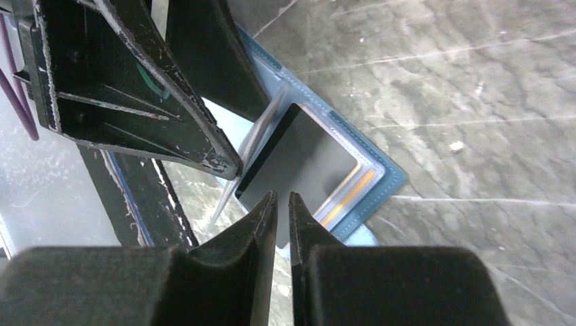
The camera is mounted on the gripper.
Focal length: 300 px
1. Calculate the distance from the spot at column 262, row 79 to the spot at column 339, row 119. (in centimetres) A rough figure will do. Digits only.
6
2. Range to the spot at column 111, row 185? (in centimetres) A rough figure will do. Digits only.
32
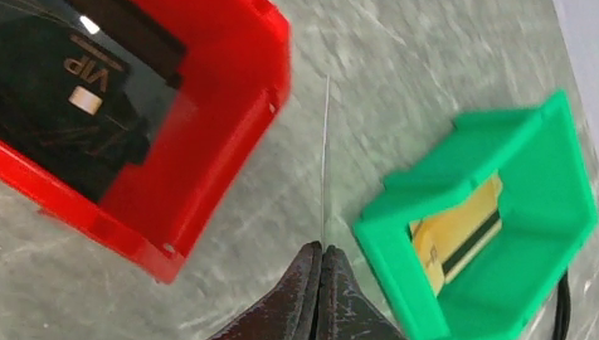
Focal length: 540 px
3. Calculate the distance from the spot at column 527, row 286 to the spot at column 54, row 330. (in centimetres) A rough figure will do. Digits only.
30
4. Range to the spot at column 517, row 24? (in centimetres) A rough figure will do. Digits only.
48
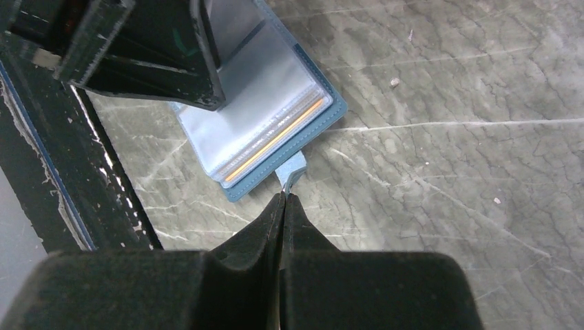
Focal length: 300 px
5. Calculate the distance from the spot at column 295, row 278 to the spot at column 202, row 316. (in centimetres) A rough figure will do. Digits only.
1
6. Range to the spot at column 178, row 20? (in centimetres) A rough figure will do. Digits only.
13
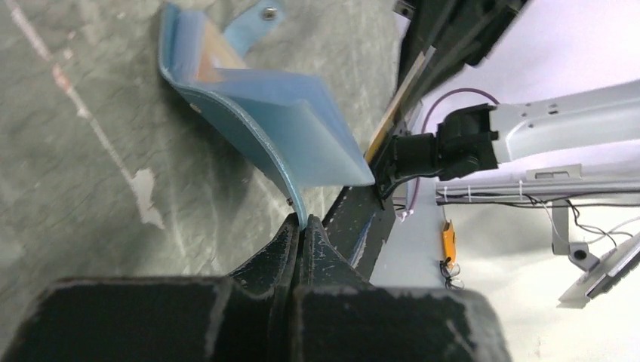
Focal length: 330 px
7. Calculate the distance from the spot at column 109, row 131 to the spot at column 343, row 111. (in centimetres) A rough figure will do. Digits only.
27
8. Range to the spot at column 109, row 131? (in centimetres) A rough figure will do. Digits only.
15
